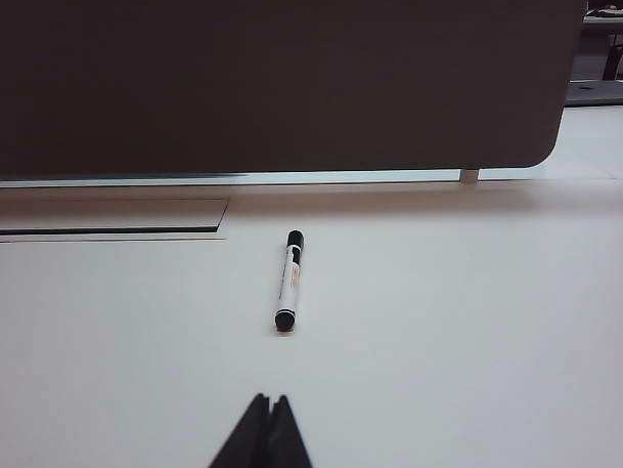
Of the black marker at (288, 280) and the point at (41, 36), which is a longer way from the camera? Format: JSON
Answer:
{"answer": "point at (41, 36)"}
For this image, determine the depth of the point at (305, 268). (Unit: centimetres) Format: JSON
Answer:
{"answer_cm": 44.9}
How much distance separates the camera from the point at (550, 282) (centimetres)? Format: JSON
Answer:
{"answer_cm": 42.4}
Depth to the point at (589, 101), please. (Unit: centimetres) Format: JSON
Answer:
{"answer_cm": 107.3}
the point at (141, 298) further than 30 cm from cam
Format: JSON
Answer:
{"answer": true}
